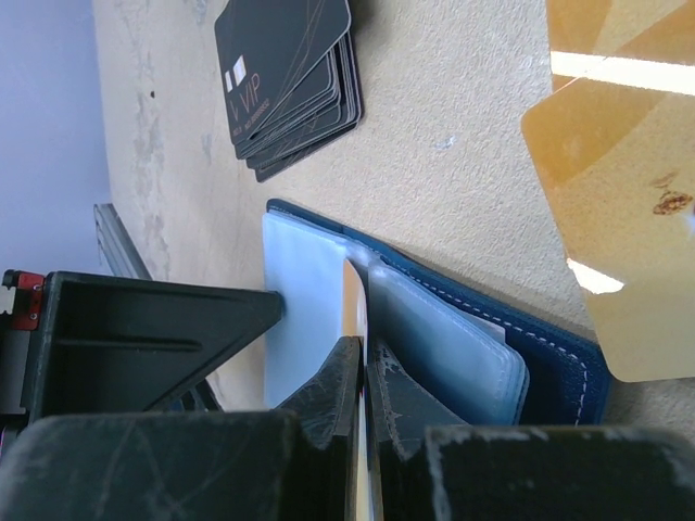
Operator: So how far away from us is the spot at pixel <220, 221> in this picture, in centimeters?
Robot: 27.5
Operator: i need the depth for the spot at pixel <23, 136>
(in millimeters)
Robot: 572
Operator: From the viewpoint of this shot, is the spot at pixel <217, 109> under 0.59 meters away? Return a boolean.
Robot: true
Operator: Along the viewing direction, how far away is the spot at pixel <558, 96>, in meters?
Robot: 0.084
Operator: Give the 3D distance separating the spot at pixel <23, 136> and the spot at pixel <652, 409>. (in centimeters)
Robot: 67.7
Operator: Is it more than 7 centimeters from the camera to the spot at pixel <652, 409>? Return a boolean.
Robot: true
